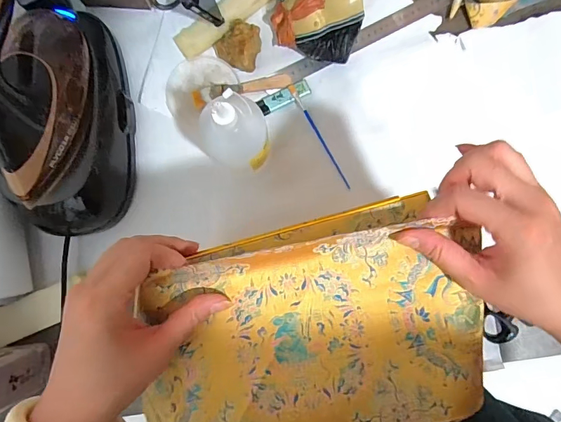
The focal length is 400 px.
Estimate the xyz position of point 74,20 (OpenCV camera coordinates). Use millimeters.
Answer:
(-270, -249, 527)

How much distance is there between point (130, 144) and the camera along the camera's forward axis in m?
0.549

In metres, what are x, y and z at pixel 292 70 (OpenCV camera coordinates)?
(0.017, -0.198, 0.568)

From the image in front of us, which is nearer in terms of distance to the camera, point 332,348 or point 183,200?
point 332,348

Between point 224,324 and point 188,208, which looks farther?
point 188,208

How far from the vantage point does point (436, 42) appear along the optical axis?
55.8cm

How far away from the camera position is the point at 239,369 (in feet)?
0.987

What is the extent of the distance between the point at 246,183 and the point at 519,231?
0.368 m

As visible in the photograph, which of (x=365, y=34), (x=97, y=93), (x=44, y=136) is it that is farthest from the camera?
(x=365, y=34)

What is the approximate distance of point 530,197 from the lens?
9.92 inches

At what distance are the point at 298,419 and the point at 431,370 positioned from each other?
104 mm

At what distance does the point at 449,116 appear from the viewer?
550 mm

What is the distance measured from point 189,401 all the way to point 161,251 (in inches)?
4.61

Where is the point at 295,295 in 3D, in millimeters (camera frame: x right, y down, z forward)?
(11, 63, 303)

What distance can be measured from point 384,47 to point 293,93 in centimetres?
14.1

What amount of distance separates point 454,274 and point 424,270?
0.077ft

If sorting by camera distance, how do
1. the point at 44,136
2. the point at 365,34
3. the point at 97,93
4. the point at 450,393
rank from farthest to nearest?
the point at 365,34 > the point at 97,93 > the point at 44,136 > the point at 450,393

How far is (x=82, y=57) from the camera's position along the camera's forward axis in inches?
19.95

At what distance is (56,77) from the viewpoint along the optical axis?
1.528 ft

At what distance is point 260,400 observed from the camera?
29.8cm

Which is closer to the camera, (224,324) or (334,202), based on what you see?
(224,324)

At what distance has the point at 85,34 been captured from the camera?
53.0cm

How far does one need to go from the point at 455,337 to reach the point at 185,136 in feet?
1.395
